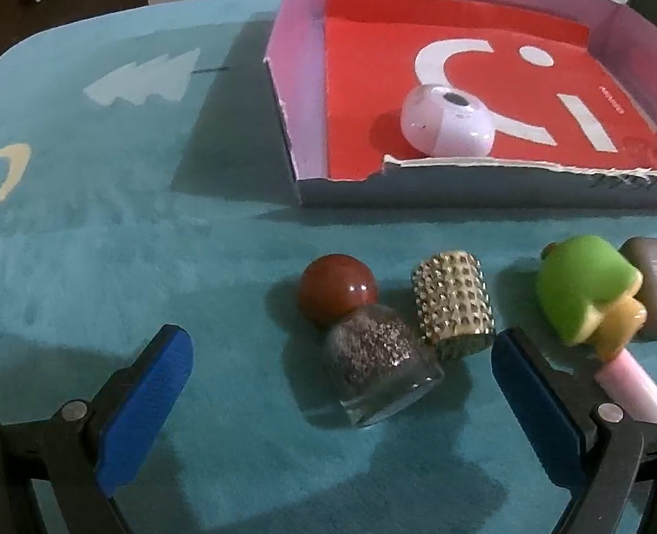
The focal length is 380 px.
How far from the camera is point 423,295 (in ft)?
0.40

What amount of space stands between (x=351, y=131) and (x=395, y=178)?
0.221ft

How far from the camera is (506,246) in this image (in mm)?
150

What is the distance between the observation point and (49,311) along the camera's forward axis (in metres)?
0.13

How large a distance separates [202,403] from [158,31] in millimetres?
318

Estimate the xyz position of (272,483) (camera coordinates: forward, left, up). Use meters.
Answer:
(0.104, 0.018, -0.068)

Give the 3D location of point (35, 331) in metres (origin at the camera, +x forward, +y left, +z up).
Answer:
(0.125, 0.124, -0.031)

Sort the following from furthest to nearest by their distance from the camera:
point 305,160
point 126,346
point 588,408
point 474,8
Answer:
1. point 474,8
2. point 305,160
3. point 126,346
4. point 588,408

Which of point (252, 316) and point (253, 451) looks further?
point (252, 316)

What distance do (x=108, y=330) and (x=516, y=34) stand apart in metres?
0.36

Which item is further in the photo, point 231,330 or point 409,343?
point 231,330

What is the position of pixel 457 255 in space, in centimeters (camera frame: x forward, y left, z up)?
(12.2, -4.3, 0.3)

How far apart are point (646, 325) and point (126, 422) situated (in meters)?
0.18

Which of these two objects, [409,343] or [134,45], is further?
[134,45]

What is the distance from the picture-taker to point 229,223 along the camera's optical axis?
15.6 cm

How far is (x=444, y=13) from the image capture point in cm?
25.3

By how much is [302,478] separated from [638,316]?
126 millimetres

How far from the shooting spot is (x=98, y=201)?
162 mm

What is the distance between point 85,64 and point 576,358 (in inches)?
15.48

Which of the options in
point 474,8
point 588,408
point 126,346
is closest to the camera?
point 588,408

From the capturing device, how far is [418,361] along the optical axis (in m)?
0.10

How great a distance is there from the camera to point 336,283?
0.12m

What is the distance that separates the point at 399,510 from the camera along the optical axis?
0.324 ft
